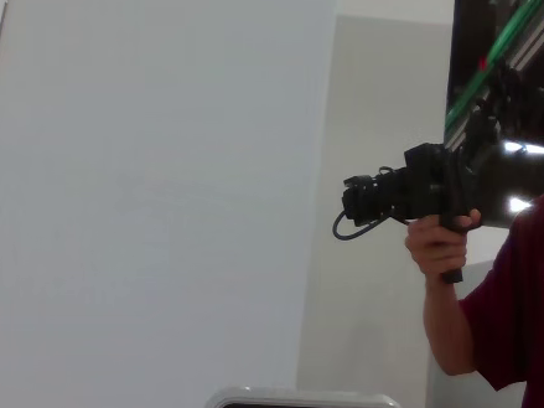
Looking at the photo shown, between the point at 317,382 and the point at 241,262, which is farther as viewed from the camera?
the point at 317,382

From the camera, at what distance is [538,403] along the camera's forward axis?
1.126 metres

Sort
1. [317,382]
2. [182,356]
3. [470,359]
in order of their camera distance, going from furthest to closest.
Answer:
[317,382]
[470,359]
[182,356]

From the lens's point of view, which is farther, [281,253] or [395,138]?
[395,138]

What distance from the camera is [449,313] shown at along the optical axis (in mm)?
1151

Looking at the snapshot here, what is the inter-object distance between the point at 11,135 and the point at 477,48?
5.522 metres

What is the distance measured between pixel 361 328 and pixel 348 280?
0.392ft

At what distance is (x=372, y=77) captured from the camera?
1956mm

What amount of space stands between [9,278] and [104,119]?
0.206 meters

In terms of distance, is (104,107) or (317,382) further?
(317,382)

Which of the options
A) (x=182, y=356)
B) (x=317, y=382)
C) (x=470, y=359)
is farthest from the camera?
(x=317, y=382)

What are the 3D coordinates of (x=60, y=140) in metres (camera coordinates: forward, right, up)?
(0.841, -0.240, 0.072)

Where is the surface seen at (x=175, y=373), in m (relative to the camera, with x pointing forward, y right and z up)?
(0.793, -0.102, -0.180)

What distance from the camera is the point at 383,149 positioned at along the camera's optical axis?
1925 mm

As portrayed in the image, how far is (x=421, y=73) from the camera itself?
1963 millimetres

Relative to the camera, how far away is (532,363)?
3.822 feet

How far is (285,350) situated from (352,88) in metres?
1.243

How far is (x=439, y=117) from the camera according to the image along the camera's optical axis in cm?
194.5

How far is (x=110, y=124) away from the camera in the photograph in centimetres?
85.0

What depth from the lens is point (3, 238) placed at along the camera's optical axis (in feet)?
2.665

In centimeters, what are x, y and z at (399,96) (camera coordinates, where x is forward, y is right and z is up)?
(194.9, 32.2, 27.4)

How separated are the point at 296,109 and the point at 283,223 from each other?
135 mm

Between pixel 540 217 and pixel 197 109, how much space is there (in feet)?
2.057
